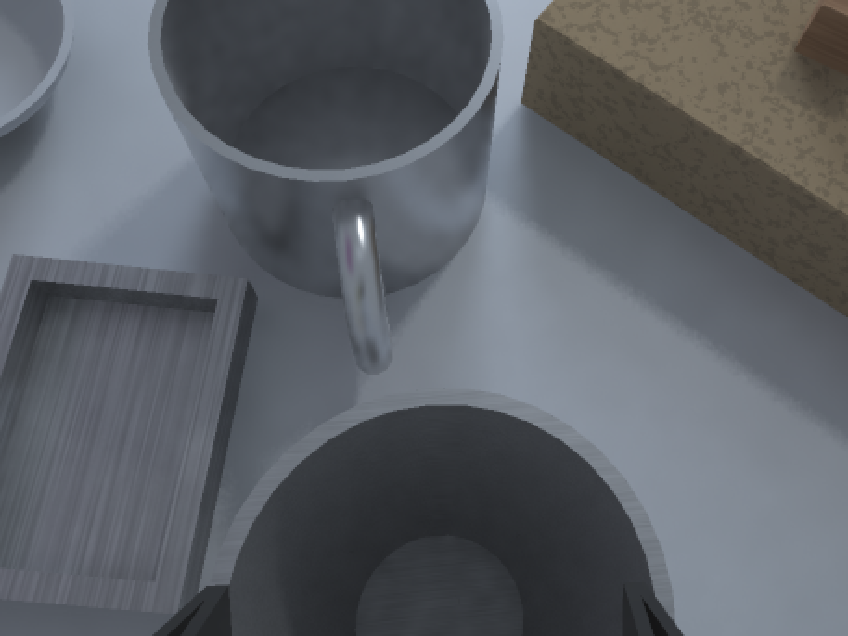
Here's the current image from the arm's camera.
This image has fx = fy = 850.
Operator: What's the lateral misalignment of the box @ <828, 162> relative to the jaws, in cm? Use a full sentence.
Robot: To be in line with the box @ <828, 162>, the fingertips should slide 10.5 centimeters right.
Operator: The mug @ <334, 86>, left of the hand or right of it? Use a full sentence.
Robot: With the gripper as reference, the mug @ <334, 86> sits to the left.
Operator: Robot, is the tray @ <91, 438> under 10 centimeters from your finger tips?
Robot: no
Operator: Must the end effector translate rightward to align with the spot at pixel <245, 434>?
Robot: no
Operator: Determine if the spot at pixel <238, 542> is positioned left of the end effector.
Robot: yes
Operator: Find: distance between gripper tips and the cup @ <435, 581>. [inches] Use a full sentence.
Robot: Measured from the fingertips, the cup @ <435, 581> is 5.1 inches away.
